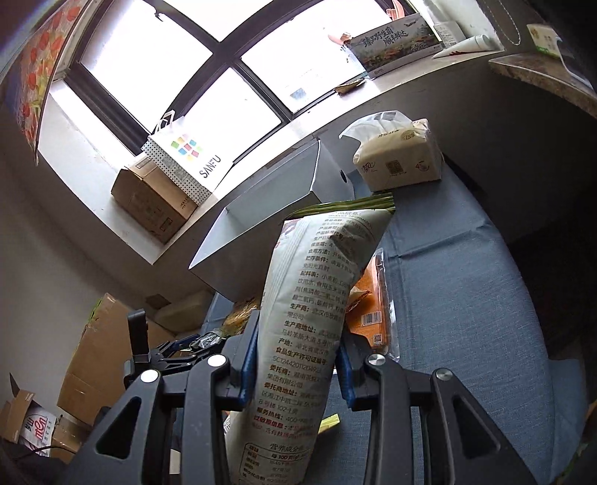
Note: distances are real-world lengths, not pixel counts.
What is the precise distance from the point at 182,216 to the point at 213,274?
62.8cm

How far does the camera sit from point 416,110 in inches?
13.85

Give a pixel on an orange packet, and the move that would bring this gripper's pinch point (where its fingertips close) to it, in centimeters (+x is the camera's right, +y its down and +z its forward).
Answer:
[372, 310], offset (8.3, 1.9, 10.2)

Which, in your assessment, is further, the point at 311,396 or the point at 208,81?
the point at 208,81

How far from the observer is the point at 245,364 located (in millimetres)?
77

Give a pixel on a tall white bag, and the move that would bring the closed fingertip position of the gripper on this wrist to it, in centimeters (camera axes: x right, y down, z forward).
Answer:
(313, 299), offset (0.6, -2.0, -3.9)

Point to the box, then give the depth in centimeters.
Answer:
[261, 224], 30.0 centimeters

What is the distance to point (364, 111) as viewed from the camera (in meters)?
0.386

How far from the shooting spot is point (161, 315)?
1.180 meters

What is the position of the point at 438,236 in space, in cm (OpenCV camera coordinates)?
(17.7, -2.7, 24.1)

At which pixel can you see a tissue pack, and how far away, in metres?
(399, 157), 0.298 metres

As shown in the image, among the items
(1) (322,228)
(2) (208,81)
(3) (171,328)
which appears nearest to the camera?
(1) (322,228)

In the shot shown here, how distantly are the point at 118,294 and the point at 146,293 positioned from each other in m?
0.235

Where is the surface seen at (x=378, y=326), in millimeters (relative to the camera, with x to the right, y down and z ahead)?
(85, 69, 216)

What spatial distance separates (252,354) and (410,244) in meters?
0.250

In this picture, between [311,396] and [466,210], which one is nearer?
[311,396]

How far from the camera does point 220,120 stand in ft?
3.179

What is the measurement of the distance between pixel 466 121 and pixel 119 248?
1.377 metres

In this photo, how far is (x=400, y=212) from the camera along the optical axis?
31.0 centimetres

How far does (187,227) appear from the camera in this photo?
0.766 metres

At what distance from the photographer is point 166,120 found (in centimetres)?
81.0
